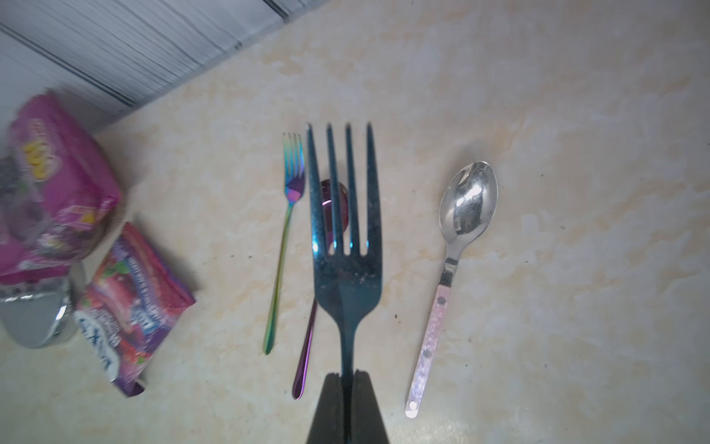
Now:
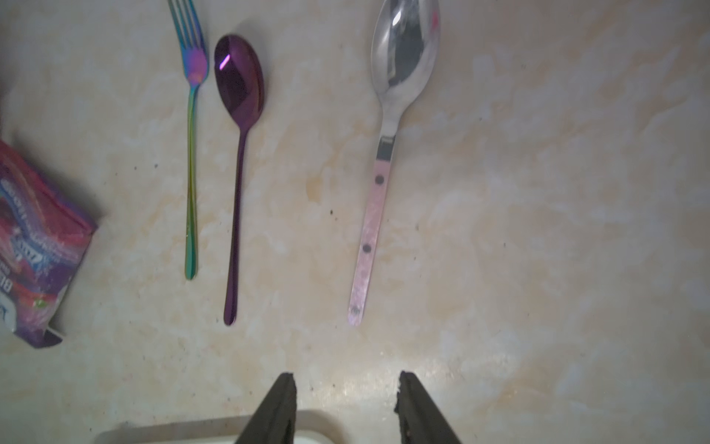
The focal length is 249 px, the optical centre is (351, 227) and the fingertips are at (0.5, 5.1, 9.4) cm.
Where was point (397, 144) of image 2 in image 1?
[457, 272]
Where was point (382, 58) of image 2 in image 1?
[451, 219]
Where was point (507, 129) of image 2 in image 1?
[549, 273]
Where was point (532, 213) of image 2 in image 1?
[570, 343]
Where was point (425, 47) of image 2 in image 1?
[486, 216]
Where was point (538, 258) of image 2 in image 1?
[575, 382]
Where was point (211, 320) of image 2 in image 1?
[279, 391]
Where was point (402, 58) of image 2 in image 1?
[467, 221]
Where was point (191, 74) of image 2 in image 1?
[290, 194]
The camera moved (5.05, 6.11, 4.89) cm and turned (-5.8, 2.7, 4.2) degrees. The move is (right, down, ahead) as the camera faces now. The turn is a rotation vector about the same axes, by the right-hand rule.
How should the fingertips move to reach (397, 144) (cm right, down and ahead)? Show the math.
Match in image 1: (457, 272)
Lens distortion: small, but non-square pixels can throw off triangulation
Estimated depth ≈ 17.5 cm
Right of the camera ≈ 3.3 cm
Down from the camera ≈ -5.5 cm
From the fingertips = (right, down, depth) − fingertips = (3.3, -5.5, 17.5) − (0.5, 5.1, 9.4) = (2.8, -10.6, 8.1) cm
Would the fingertips close on that exact spot? no
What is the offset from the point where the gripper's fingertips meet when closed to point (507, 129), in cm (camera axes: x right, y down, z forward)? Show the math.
Match in image 1: (549, 273)
Lens distortion: small, but non-square pixels can throw off triangulation
Estimated depth ≈ 16.1 cm
Right of the camera ≈ 10.1 cm
Down from the camera ≈ -5.9 cm
From the fingertips = (right, down, depth) − fingertips = (10.1, -5.9, 16.1) − (0.5, 5.1, 9.4) = (9.6, -11.0, 6.7) cm
Would the fingertips close on that exact spot? no
